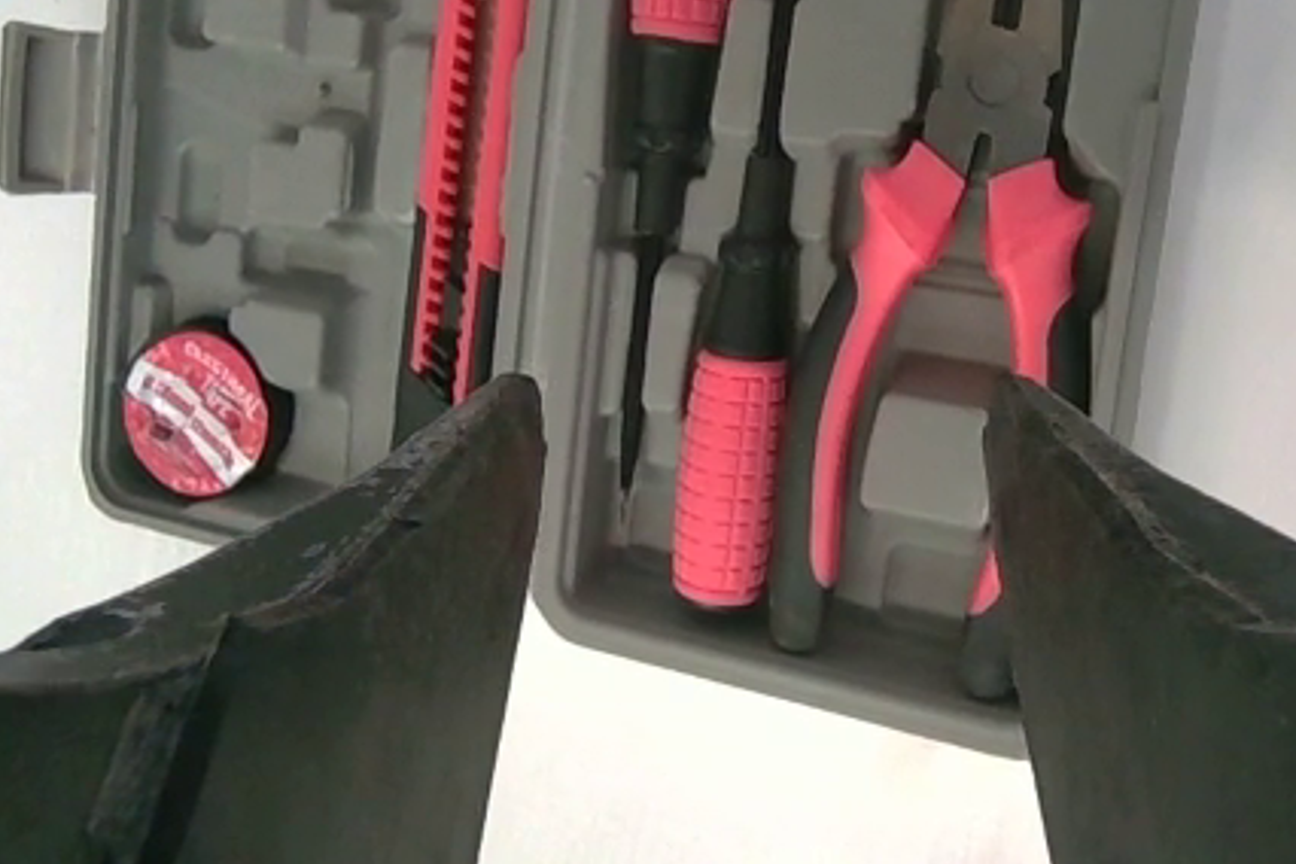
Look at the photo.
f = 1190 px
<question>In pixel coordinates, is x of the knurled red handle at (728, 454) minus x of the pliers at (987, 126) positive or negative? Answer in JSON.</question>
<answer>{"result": "negative"}</answer>
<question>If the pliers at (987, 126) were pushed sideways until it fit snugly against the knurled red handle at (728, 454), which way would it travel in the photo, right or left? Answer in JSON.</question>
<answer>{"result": "left"}</answer>
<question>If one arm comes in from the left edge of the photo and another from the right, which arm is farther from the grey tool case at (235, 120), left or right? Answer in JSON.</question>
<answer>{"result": "right"}</answer>
